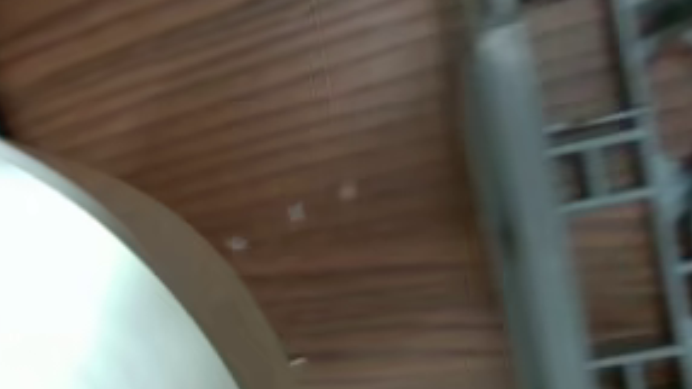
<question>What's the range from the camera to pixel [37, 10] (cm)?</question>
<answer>28.8 cm</answer>
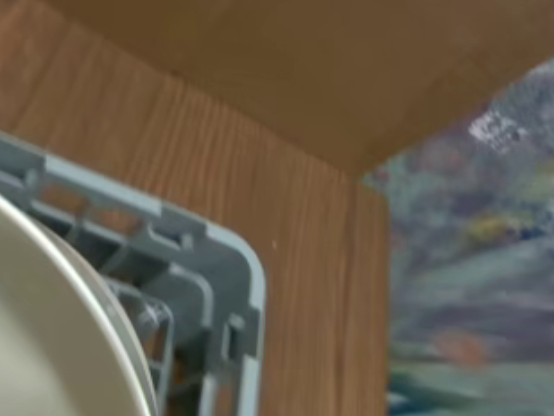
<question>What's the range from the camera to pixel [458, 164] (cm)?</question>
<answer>58.0 cm</answer>
